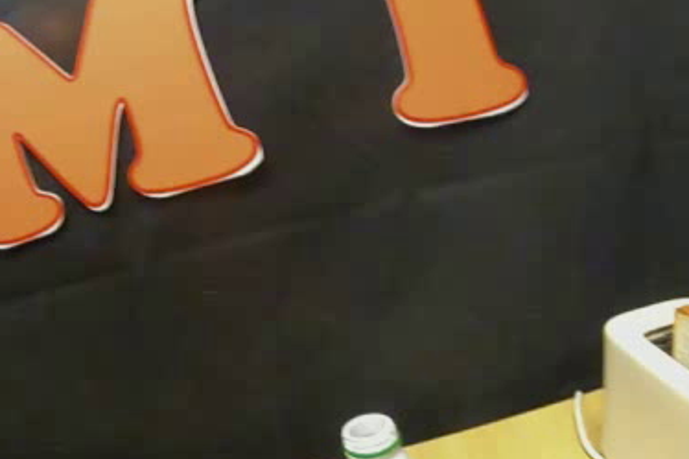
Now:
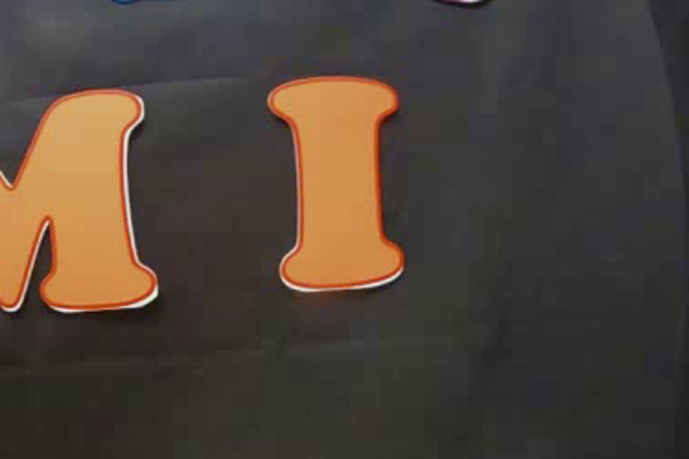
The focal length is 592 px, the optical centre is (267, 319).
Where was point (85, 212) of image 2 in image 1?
[161, 84]
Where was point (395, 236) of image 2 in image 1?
[511, 58]
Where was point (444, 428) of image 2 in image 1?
[608, 265]
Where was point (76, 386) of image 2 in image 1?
[192, 281]
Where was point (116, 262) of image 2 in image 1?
[209, 129]
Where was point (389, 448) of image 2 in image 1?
[553, 292]
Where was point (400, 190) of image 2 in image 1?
[503, 12]
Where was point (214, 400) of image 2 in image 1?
[351, 271]
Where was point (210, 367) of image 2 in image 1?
[340, 234]
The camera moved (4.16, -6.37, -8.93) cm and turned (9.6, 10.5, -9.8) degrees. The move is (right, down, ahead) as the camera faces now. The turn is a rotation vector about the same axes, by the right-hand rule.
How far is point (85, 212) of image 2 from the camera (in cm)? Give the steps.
Match in image 1: (161, 84)
Lens distortion: too large to triangulate
Estimated depth ≈ 72.1 cm
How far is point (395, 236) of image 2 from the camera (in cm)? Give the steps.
Match in image 1: (511, 58)
Lens distortion: too large to triangulate
Estimated depth ≈ 75.4 cm
